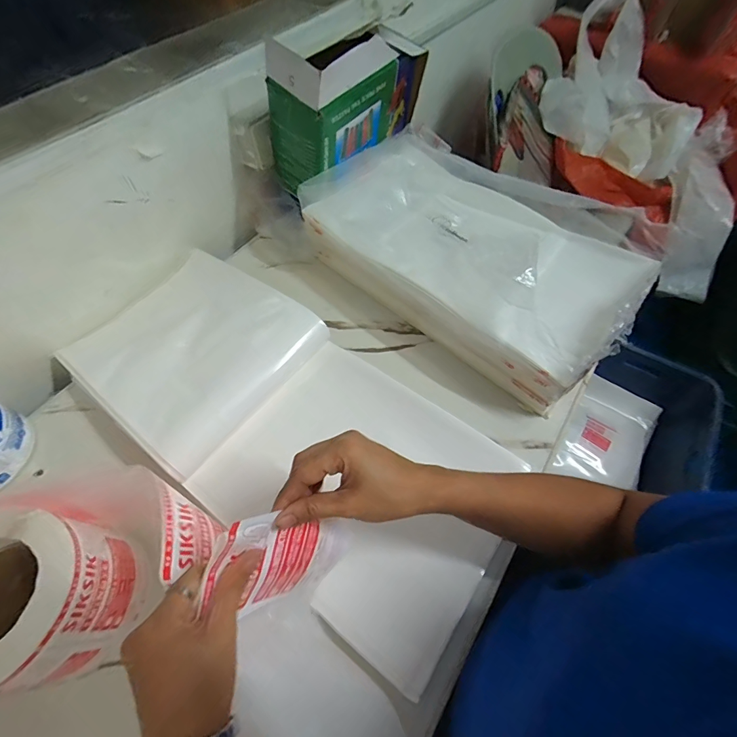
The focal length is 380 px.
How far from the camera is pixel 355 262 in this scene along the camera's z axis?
577 millimetres

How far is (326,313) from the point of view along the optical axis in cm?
60.6

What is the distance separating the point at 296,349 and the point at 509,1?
3.842 ft

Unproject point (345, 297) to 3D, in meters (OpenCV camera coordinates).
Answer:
(-0.037, -0.115, 0.613)

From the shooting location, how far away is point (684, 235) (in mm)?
1036

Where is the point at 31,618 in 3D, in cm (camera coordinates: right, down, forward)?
(-25.2, 18.7, 28.3)

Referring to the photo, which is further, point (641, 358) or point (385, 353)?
point (641, 358)

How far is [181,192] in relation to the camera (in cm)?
56.9

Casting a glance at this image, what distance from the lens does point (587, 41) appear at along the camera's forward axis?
1.06m

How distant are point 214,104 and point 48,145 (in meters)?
0.22

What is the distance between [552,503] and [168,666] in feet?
1.01

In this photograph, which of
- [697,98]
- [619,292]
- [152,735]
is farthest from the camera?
[697,98]

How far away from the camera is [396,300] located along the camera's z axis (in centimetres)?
56.8

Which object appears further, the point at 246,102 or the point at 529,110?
the point at 529,110

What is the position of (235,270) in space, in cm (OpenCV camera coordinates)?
(-20.4, -15.0, 58.1)

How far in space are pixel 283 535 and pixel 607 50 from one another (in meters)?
1.48

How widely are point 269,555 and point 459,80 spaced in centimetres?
142.3

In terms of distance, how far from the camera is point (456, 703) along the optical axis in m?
0.34

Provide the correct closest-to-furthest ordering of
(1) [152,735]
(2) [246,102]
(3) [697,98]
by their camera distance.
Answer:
(1) [152,735] < (2) [246,102] < (3) [697,98]

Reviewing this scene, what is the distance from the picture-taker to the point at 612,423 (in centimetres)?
118.0

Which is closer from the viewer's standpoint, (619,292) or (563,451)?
(619,292)

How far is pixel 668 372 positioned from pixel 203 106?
1239 millimetres

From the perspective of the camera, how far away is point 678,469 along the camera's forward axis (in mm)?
1190
